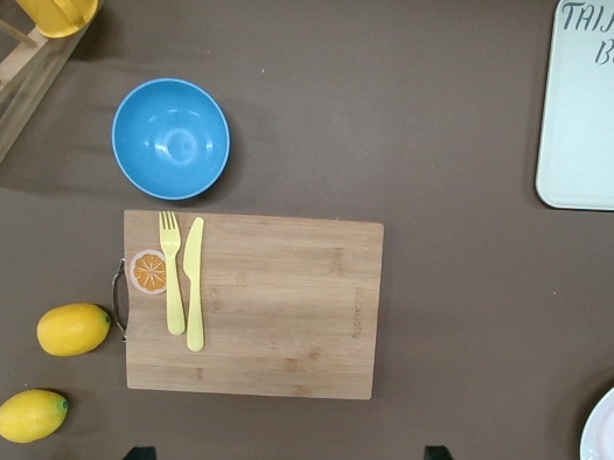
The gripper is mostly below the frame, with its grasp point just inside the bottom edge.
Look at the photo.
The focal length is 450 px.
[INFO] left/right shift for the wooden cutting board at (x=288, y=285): Left: 31 mm
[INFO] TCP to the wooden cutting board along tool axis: 427 mm
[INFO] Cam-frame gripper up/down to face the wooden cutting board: Up
